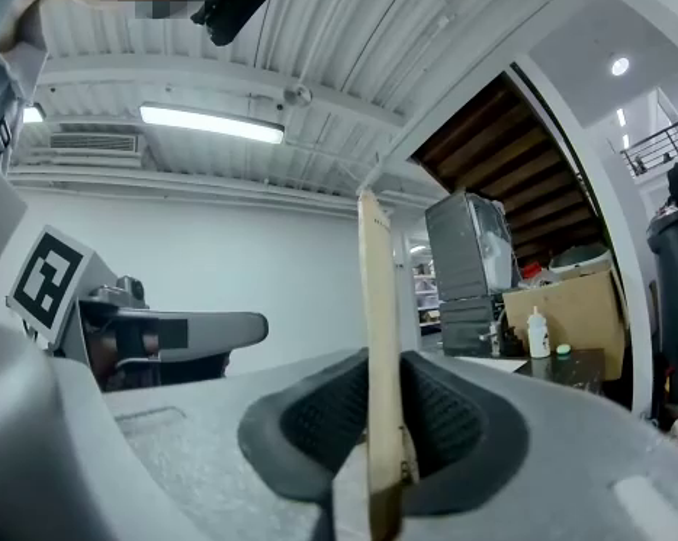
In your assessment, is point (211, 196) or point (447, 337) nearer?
point (447, 337)

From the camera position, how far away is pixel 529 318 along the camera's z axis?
0.755 meters

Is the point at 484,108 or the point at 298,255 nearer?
the point at 484,108

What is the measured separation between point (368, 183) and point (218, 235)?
193.4 cm

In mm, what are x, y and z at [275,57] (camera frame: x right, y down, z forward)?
(-581, -1581, 1224)

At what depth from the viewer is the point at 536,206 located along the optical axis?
1866mm

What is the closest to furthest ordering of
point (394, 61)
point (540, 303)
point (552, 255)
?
point (540, 303) < point (394, 61) < point (552, 255)

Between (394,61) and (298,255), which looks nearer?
(394,61)

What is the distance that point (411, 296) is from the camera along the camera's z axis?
349.0 cm

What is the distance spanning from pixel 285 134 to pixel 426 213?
1.482 m

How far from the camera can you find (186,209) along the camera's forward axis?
2490 millimetres

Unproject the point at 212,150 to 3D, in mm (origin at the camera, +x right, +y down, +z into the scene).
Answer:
(-1502, -1302, 2188)

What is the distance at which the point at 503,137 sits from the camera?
1.450m

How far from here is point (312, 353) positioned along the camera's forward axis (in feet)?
9.023

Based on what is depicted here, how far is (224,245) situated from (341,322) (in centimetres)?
177.0

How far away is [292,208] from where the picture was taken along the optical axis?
2.862 meters

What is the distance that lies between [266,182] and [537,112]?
2.952m

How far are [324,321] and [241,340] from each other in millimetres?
2800

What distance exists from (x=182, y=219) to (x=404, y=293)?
328.7cm

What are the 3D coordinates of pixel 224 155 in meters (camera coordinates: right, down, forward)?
(-1.404, -1.285, 2.304)

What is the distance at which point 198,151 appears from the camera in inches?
85.65

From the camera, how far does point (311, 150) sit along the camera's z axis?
1984mm

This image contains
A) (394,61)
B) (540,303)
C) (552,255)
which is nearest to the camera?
(540,303)
